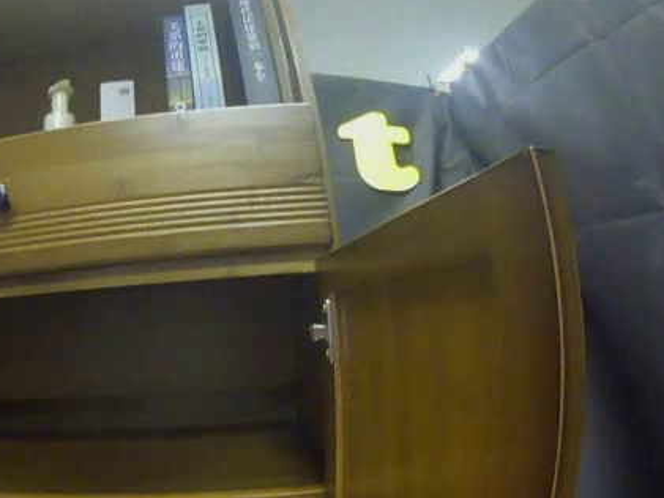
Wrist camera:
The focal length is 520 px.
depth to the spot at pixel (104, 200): 0.355 m
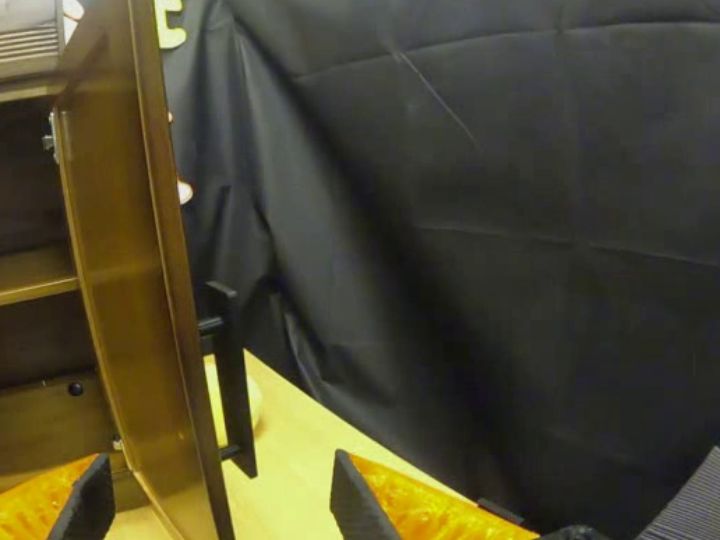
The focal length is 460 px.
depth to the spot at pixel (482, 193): 0.701 m
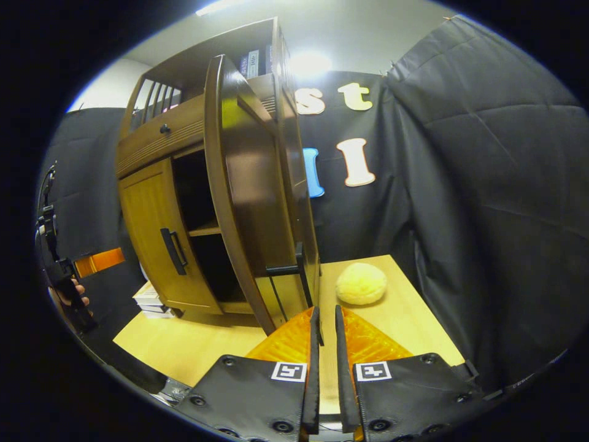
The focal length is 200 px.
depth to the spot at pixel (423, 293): 0.779 m
